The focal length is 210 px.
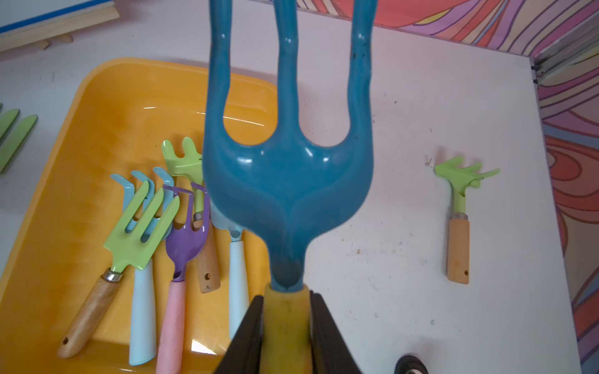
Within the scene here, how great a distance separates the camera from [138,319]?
235 millimetres

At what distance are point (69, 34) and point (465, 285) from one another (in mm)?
698

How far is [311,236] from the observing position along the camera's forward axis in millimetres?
91

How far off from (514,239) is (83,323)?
58.0 cm

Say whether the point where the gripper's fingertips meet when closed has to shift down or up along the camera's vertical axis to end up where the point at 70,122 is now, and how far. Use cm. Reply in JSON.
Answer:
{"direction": "up", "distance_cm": 11.8}

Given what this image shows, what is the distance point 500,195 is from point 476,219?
61mm

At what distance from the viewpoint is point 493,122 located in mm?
366

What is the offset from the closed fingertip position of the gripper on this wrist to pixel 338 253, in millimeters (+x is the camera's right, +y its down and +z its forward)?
(67, 36, 195)

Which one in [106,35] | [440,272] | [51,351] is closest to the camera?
[51,351]

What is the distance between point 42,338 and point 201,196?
8.29 inches

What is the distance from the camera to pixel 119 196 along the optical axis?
11.06 inches

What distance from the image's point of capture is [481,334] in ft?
0.93

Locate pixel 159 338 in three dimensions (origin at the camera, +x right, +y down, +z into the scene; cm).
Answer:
(-15.3, 16.8, 24.7)

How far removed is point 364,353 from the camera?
265 millimetres

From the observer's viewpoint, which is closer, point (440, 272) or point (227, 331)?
point (227, 331)

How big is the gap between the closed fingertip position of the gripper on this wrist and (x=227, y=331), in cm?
21.2

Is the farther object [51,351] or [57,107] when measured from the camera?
[57,107]

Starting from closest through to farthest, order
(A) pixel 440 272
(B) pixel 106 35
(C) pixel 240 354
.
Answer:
(C) pixel 240 354
(A) pixel 440 272
(B) pixel 106 35

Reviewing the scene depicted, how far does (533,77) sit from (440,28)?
0.20 metres

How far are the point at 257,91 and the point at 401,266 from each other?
11.64 inches

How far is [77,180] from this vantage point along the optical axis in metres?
0.25

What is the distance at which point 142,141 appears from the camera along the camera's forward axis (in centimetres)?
30.0

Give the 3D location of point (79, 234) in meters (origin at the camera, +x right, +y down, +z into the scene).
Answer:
(-0.254, 0.054, 0.253)

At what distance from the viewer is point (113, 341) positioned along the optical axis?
24.4cm

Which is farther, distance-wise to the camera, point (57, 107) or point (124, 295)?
point (57, 107)

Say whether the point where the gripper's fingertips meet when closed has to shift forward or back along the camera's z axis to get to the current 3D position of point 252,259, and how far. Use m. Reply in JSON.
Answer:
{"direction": "forward", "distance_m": 0.178}

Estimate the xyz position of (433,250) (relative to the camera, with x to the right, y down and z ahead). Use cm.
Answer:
(20.7, 8.5, 30.3)
